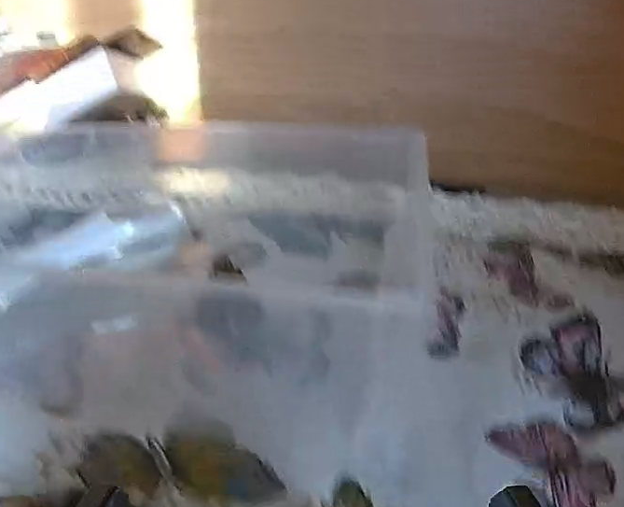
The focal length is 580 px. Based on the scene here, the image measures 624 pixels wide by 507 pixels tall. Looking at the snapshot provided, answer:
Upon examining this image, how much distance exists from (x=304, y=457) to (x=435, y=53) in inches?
11.94

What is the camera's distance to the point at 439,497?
18.2 cm

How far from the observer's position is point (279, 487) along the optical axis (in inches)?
7.25

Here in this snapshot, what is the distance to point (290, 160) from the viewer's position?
1.017 ft

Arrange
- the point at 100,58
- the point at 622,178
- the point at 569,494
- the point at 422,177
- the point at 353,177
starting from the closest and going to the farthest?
1. the point at 569,494
2. the point at 422,177
3. the point at 353,177
4. the point at 100,58
5. the point at 622,178

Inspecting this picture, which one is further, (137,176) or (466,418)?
(137,176)

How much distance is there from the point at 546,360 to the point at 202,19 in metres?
0.33

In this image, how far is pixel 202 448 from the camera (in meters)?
0.20

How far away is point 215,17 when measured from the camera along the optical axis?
39.8cm

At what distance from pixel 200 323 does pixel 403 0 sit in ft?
0.98

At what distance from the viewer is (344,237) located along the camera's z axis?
341 mm

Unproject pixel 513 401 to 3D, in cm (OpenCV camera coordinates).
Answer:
(8.4, 5.9, 22.2)

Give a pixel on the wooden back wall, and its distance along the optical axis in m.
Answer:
[510,13], 0.363 m

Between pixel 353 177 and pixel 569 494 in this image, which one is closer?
pixel 569 494

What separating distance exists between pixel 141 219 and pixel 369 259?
0.413 ft

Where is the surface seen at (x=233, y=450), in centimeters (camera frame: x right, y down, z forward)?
(-2.8, 7.0, 19.7)

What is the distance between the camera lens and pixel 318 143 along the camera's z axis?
0.30 metres

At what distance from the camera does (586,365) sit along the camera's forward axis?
0.791 feet
